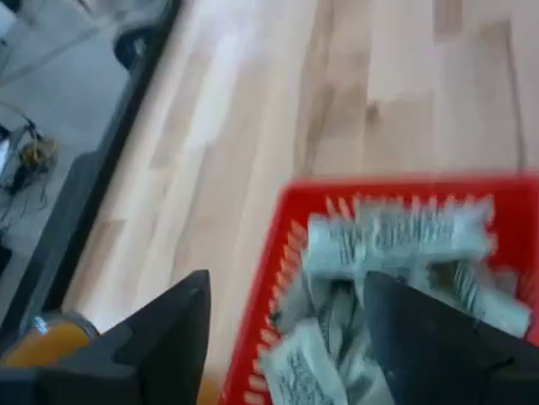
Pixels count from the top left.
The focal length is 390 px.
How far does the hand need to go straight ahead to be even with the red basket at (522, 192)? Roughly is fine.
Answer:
The red basket: 0.04 m.
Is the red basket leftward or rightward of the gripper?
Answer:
From what I can see, right.
